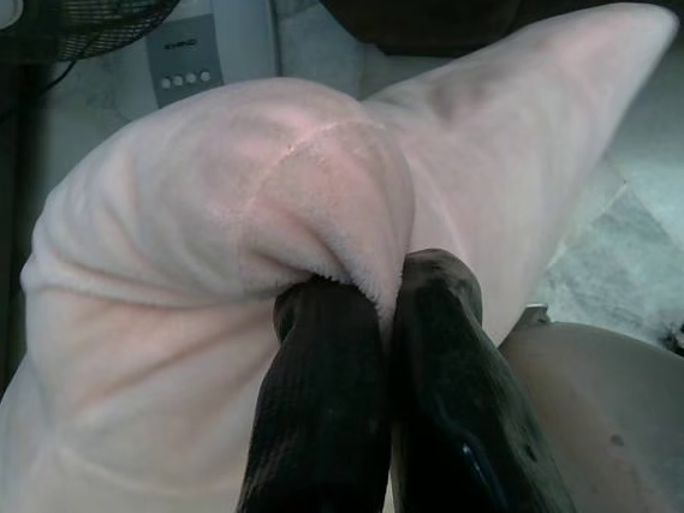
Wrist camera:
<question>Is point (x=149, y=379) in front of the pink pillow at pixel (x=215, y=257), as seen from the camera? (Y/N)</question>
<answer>N</answer>
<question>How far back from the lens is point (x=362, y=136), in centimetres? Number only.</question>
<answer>7.5</answer>
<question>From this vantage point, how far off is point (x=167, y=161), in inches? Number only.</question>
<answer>3.5</answer>
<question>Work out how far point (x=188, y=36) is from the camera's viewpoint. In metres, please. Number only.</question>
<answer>0.599</answer>
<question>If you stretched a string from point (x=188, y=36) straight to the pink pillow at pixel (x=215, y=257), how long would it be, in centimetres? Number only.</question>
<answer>61.3</answer>
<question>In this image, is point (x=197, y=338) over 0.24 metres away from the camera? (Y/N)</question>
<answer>N</answer>
